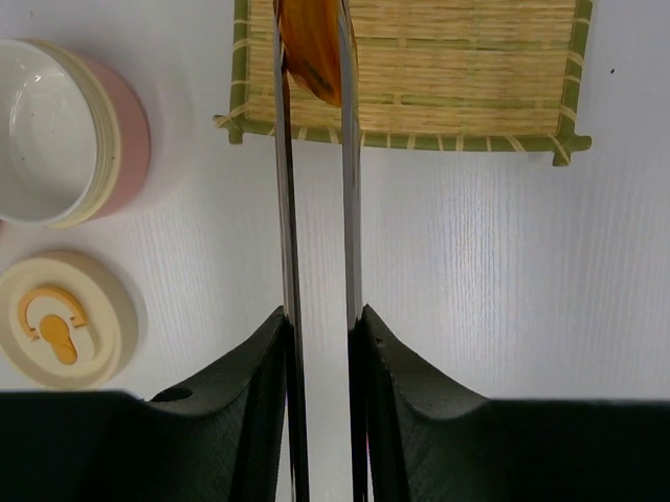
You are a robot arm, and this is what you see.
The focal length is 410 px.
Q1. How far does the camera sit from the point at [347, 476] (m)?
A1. 0.333 meters.

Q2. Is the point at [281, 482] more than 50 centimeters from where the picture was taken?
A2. No.

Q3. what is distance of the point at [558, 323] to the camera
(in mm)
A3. 282 millimeters.

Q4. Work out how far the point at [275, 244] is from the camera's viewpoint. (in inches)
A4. 11.7 inches.

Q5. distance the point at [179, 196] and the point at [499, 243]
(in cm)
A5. 22.8 centimeters.

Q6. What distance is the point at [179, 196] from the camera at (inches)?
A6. 11.7 inches.

